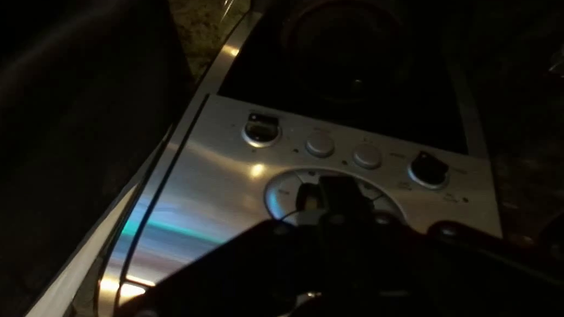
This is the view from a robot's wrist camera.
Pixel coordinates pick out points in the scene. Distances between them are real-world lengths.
Query: How much is the distance from the spot at [38, 168] to the spot at [37, 126]?
Result: approximately 39 millimetres
Query: what depth is the spot at [515, 204] at
Result: approximately 532 millimetres
Query: Distance from camera to the spot at [310, 194]: does it exceed 300 millimetres?
Result: no
Query: nearer the camera? the spot at [543, 150] or the spot at [307, 292]
Result: the spot at [307, 292]
Query: Can you measure the spot at [543, 150] to the spot at [500, 3]?
Result: approximately 210 millimetres
Query: If I'm looking through this camera, how far away is the spot at [500, 3]?
Result: approximately 386 millimetres
